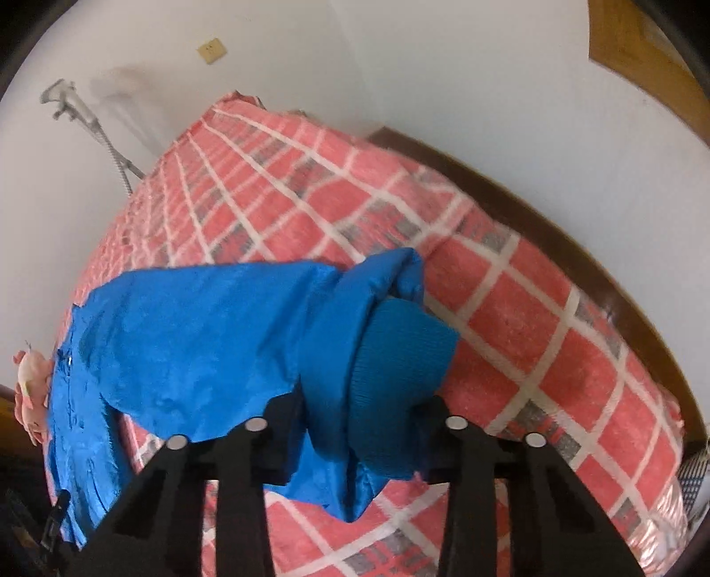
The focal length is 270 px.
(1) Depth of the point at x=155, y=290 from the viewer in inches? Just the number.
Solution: 9.6
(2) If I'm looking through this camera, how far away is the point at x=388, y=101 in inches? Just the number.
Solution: 35.4
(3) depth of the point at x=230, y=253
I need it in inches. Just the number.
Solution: 9.3
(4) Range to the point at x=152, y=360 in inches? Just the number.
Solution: 8.3
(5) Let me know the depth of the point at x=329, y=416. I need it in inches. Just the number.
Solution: 3.7
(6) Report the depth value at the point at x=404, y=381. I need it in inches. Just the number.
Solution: 3.6
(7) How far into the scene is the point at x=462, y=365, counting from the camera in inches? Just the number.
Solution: 5.4
